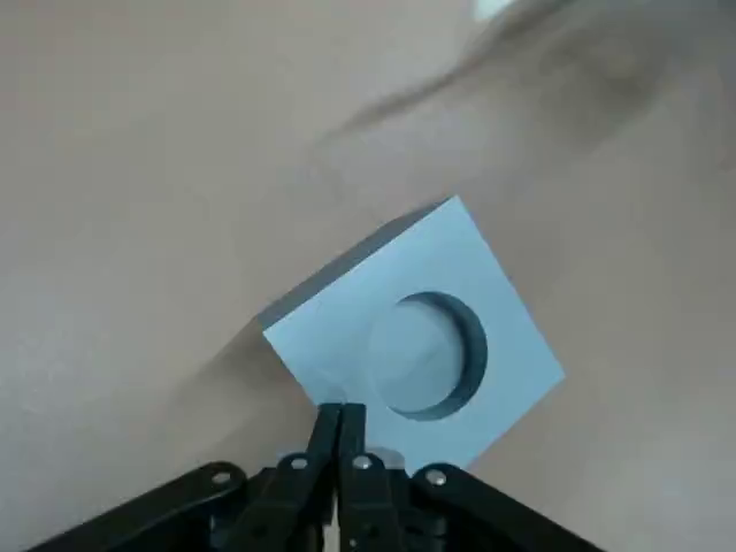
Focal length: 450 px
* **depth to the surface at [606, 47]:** 28.4 cm
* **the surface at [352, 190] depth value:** 24.2 cm
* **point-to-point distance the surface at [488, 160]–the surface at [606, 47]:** 11.6 cm
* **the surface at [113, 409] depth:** 21.2 cm
